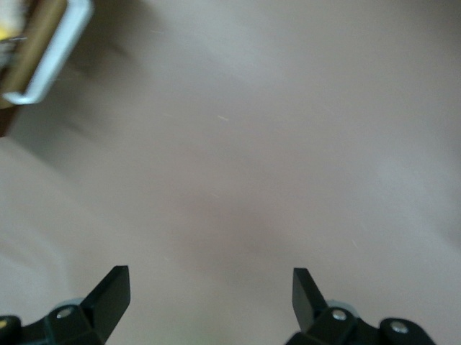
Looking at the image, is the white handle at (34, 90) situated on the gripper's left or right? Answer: left
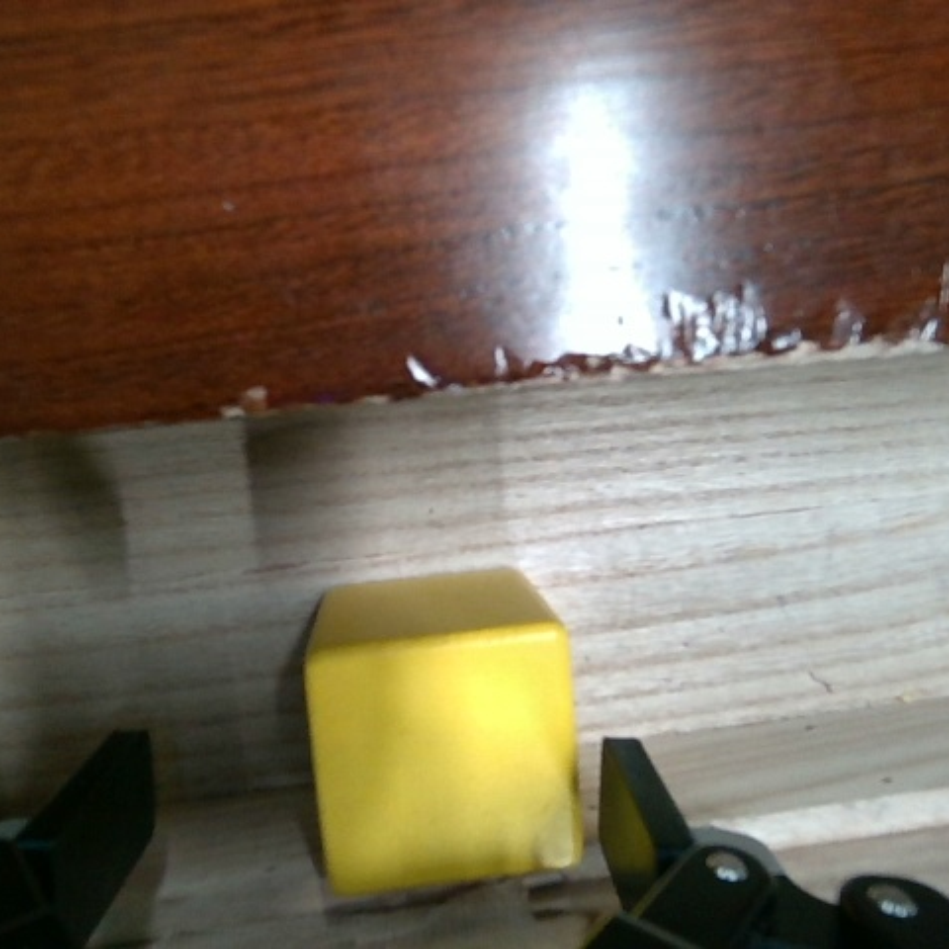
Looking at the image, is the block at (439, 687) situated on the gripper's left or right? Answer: right
